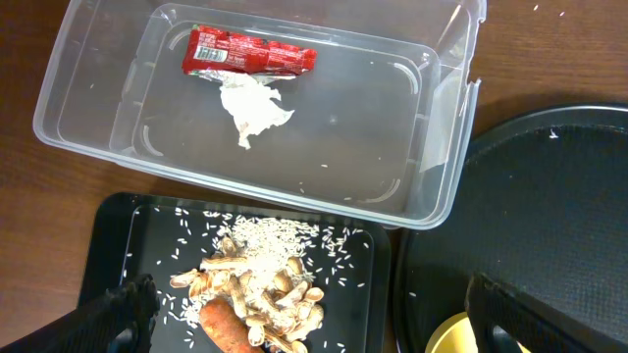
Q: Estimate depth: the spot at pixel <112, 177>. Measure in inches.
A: 13.5 in
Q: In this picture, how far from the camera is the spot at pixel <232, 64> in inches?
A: 13.3 in
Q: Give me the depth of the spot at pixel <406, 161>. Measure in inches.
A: 12.5 in
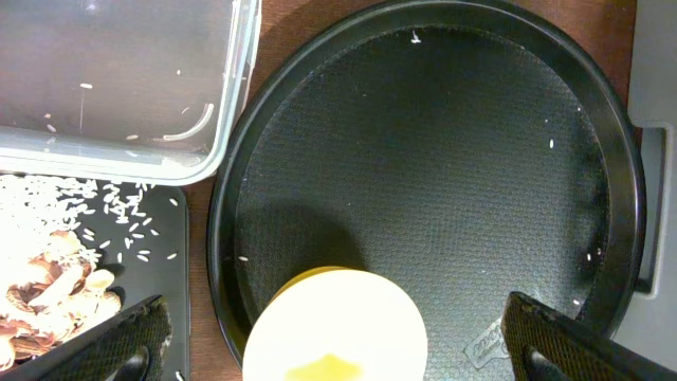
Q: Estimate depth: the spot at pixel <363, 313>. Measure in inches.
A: 8.6 in
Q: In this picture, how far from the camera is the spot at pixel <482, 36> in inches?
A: 10.7 in
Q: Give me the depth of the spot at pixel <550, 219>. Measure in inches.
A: 11.9 in
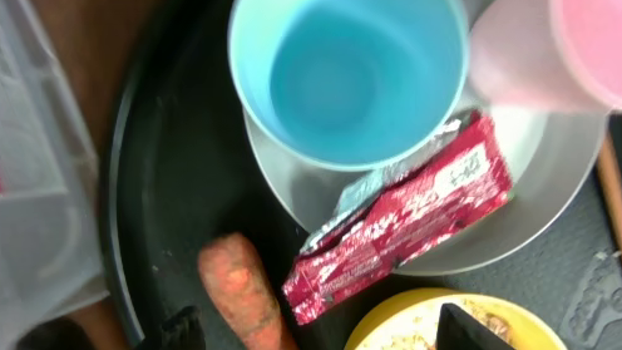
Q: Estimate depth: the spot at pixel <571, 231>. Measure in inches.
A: 9.0 in
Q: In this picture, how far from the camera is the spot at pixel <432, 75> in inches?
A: 5.9 in
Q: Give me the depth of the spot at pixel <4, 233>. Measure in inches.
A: 5.2 in
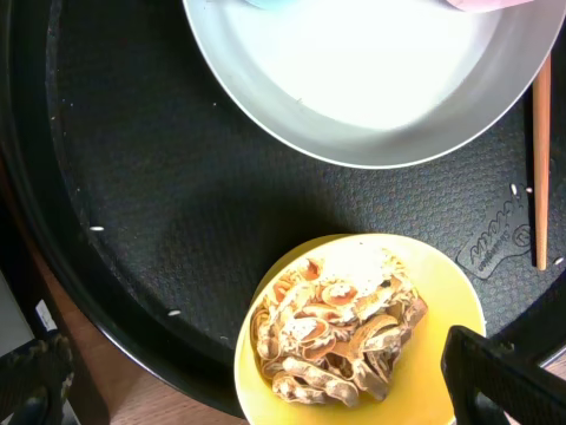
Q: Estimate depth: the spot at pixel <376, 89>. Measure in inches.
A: 8.0 in
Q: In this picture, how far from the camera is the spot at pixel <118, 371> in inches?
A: 8.2 in
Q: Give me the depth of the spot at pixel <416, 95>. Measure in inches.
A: 8.2 in
